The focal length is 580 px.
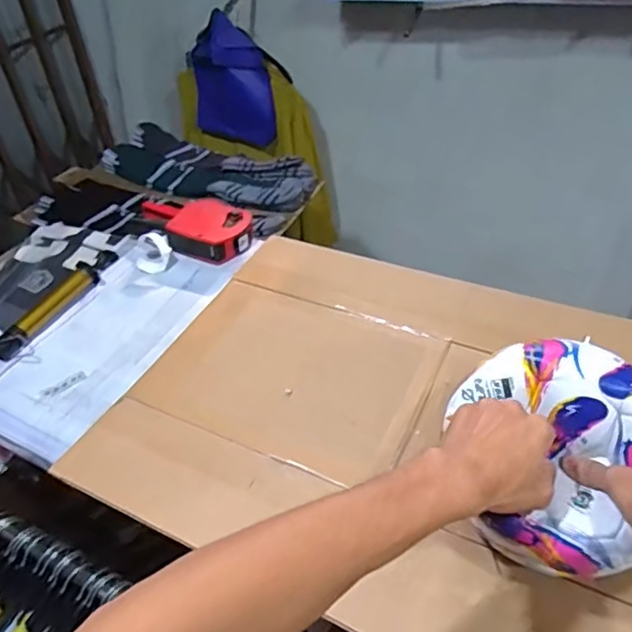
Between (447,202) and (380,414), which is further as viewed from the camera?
(447,202)

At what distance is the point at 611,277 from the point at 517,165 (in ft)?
1.514

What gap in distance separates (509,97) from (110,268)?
52.22 inches

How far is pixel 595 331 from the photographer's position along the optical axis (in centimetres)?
76.2

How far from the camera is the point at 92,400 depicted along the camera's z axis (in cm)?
77.8

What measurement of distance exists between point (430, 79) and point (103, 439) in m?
1.451

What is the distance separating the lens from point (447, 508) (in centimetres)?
41.3

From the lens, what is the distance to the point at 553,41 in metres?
1.569

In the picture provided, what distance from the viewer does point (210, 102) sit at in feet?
5.587

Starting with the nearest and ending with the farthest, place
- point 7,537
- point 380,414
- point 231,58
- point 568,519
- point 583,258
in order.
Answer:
point 568,519, point 380,414, point 7,537, point 231,58, point 583,258

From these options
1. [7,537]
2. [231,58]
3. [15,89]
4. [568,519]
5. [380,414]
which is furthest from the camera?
[15,89]

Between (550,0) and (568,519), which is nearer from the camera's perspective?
(568,519)

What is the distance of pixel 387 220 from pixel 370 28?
0.642 metres

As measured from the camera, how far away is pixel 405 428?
70.0 centimetres

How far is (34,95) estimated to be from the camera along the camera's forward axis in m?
2.120

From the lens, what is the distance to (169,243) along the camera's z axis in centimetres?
98.0

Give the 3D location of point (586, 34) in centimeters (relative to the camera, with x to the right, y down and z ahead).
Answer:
(73.8, -76.8, 152.7)

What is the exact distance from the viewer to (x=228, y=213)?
1.032m

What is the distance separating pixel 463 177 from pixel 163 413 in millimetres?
1464

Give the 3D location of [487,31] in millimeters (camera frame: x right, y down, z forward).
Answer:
(483, -803, 1587)

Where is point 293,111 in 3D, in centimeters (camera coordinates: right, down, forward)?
(-6.4, -58.3, 162.7)

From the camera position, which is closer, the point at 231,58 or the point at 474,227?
the point at 231,58

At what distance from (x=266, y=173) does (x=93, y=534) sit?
82.1 cm
